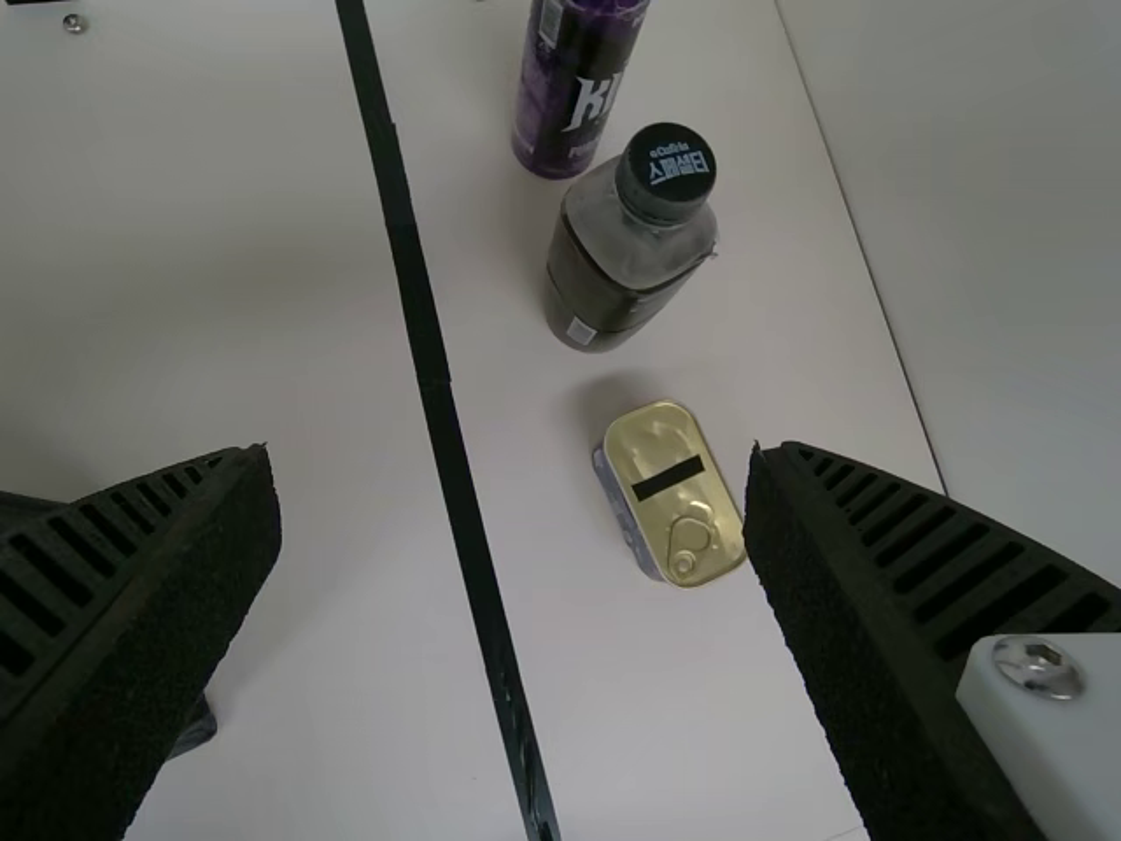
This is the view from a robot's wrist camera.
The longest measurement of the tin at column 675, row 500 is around 10.0 centimeters.
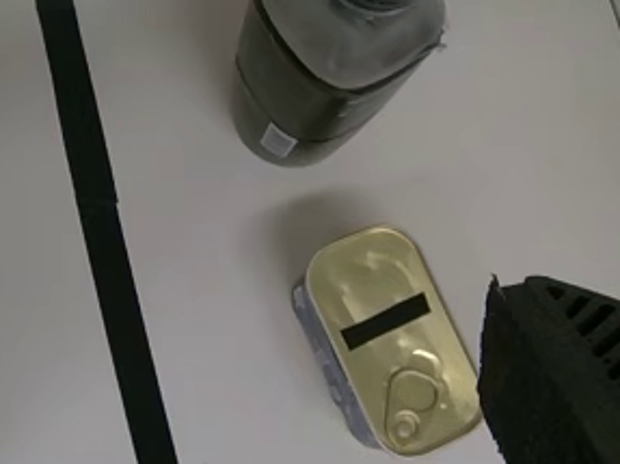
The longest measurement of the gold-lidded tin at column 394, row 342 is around 10.0 centimeters.
